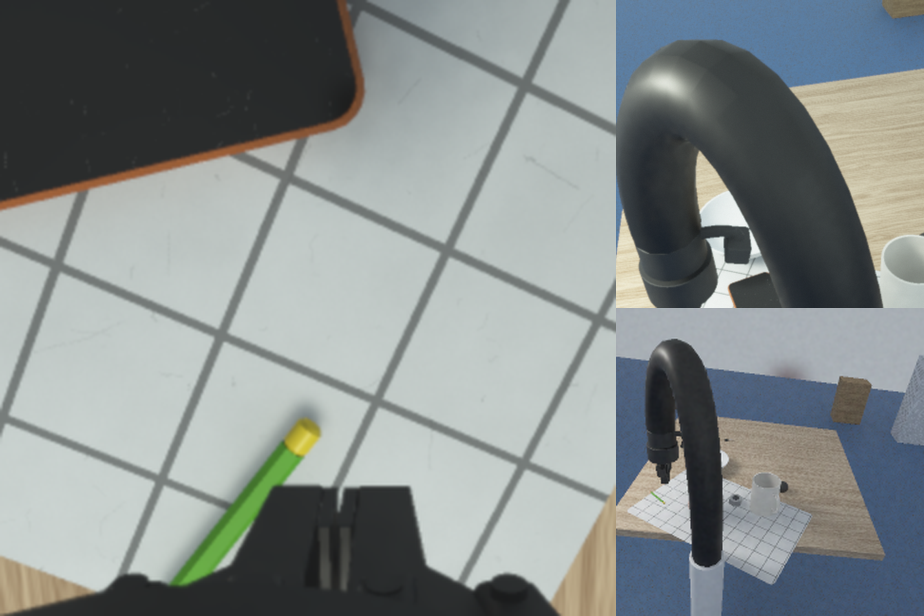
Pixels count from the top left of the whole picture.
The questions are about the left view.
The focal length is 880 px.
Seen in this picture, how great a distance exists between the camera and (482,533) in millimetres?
244

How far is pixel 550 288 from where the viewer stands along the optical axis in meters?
0.229

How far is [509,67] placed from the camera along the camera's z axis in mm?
219

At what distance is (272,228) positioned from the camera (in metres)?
0.231

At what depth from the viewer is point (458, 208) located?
227 mm

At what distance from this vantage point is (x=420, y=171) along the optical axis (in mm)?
225

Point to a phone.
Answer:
[27,33]

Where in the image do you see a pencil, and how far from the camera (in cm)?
[250,501], 23.9 cm
